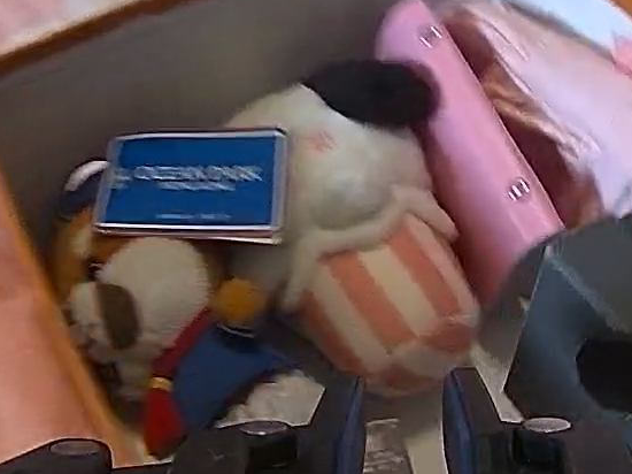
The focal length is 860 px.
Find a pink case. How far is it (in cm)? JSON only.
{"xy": [500, 209], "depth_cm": 27.2}
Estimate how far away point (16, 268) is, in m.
0.299
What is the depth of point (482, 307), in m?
0.292
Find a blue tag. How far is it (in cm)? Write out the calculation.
Pixel: (218, 183)
Opposite edges: (101, 185), (285, 185)
Apparent size = 285 − 101 = 184 px
Physical size ≈ 5.9 cm
Depth = focal length × physical size ÷ apparent size = 860 × 5.9 ÷ 184 = 27.6 cm
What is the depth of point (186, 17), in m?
0.265
